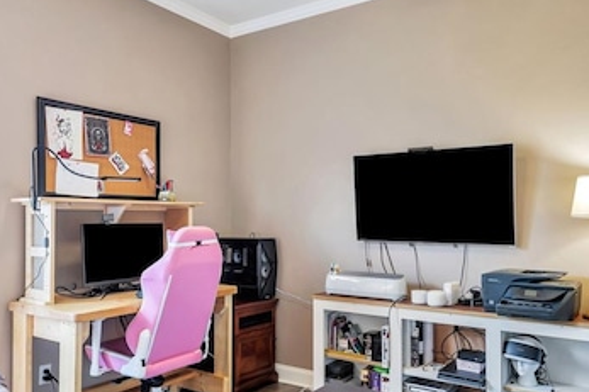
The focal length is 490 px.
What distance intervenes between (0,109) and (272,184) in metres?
1.89

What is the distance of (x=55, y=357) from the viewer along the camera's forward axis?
278cm

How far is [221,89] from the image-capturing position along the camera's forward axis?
4025mm

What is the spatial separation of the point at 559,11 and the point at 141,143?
104 inches

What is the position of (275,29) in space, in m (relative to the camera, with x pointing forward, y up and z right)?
(3.86, 1.29, -0.15)

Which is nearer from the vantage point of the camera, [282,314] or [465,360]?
[465,360]

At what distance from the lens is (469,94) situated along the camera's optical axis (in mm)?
3039

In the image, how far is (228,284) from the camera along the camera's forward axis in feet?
12.0

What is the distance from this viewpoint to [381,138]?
11.0 feet

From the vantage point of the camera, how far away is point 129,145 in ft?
10.5

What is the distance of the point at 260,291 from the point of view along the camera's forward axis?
3.58 meters

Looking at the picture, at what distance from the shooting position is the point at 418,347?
2.96 m

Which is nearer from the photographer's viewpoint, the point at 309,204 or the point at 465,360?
the point at 465,360

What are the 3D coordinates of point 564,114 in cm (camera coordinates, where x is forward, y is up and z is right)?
(274, 45, 149)

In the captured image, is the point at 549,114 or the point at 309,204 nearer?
the point at 549,114

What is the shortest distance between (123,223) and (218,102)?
1.36 meters

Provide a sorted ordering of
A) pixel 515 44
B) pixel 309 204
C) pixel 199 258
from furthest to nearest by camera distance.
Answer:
pixel 309 204
pixel 515 44
pixel 199 258

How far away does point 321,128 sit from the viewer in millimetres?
3616

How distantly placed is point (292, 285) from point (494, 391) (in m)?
1.59

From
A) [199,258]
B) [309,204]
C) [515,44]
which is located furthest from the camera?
[309,204]

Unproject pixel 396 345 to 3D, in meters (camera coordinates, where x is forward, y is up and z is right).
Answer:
(2.89, -0.89, 0.60)

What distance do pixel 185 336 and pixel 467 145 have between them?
2.00 m

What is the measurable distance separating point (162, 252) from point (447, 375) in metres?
1.92
